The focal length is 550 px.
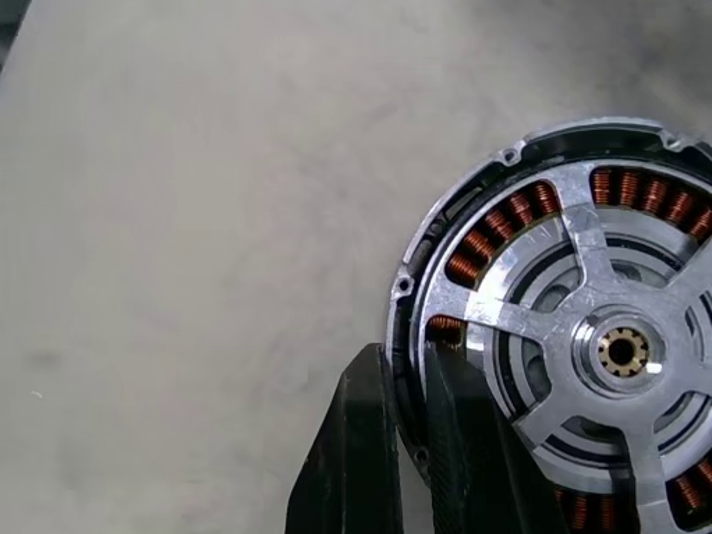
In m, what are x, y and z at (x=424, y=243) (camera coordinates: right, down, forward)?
(0.015, -0.005, 0.122)

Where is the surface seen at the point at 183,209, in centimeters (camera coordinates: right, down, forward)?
(-4.2, -1.4, 13.2)

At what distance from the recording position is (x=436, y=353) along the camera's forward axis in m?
0.093

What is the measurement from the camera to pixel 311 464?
0.073 meters

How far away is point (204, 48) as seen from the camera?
0.142 m

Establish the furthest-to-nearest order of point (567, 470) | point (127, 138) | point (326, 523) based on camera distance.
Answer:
point (127, 138) > point (567, 470) > point (326, 523)

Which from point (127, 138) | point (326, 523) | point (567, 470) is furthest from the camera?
point (127, 138)

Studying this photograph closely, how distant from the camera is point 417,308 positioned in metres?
0.106

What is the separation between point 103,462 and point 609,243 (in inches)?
4.61

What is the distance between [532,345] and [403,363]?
2.5 cm

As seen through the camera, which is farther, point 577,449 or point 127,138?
point 127,138

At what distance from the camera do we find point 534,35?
144 mm

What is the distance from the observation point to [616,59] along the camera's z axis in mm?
143

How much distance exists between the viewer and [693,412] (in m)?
0.103

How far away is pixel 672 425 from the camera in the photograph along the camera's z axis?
0.336ft

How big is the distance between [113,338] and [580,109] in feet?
0.416

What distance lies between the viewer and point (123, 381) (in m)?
0.124

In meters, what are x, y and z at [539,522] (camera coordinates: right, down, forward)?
(0.022, 0.030, 0.064)

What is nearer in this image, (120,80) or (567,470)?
(567,470)

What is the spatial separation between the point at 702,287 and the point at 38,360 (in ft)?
0.463

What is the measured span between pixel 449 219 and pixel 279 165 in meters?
0.046

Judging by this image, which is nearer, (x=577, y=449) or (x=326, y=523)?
(x=326, y=523)
